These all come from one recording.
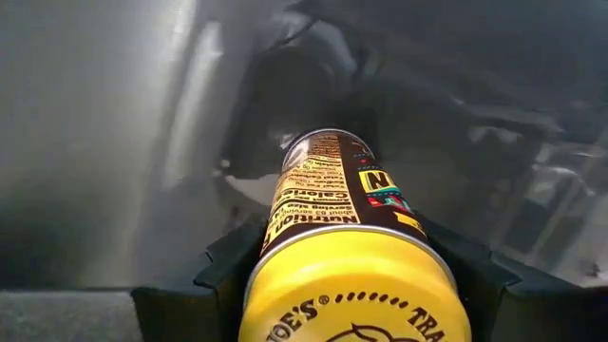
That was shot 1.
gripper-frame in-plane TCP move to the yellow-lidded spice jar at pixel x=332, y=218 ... left by 0.4cm; up by 2.1cm
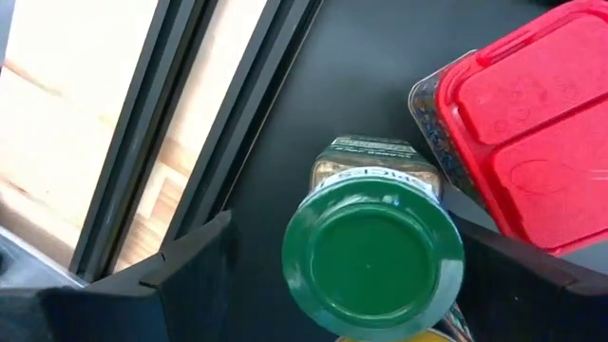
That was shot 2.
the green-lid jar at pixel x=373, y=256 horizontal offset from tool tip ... right by 0.6cm
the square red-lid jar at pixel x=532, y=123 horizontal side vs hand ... right
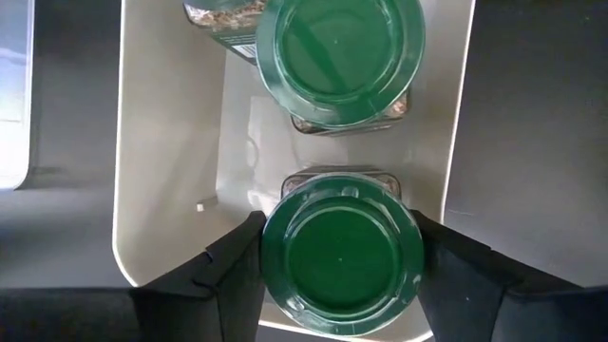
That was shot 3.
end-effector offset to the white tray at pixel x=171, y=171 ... left by 7.9cm; up by 0.3cm; forward by 5.0cm
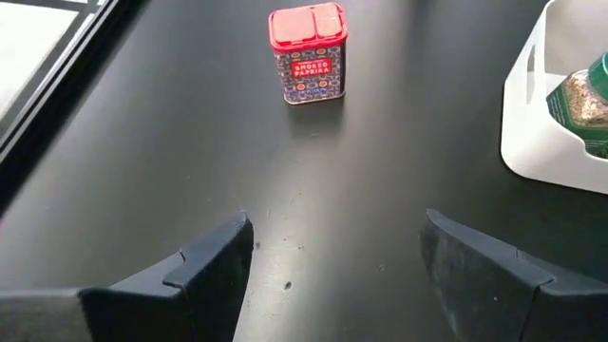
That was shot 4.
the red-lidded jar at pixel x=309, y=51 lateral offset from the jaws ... left by 0.9cm
